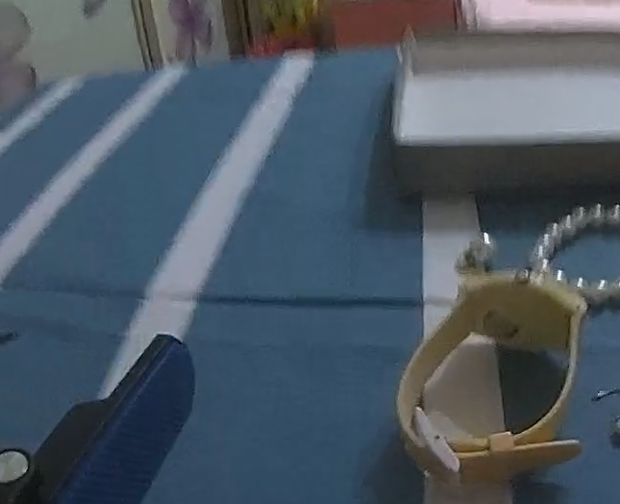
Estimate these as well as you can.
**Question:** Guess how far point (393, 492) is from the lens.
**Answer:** 180 mm, roughly.

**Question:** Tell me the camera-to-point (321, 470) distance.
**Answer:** That's 192 mm.

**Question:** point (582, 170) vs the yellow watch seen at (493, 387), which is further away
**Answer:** point (582, 170)

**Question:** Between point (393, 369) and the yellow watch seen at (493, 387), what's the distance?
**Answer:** Straight line: 39 mm.

